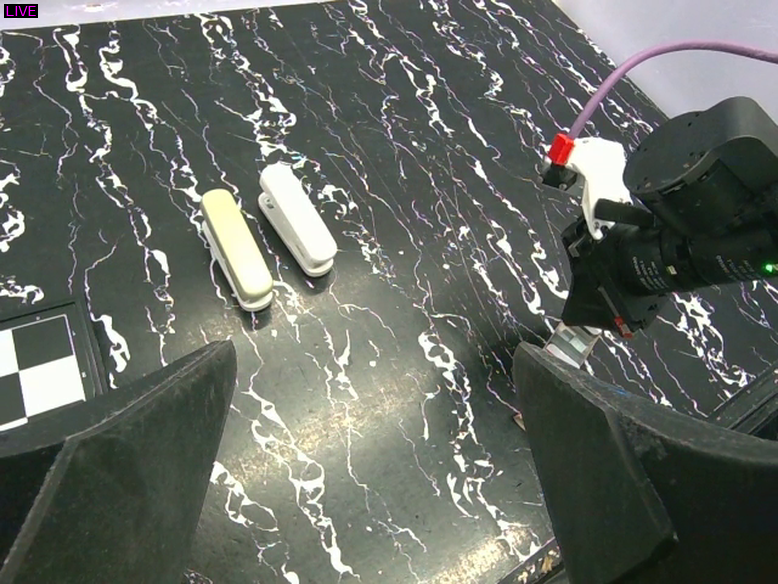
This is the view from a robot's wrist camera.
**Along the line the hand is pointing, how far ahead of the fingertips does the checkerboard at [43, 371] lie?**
9.3 cm

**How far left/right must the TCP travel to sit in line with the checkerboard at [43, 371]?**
Left 24.1 cm

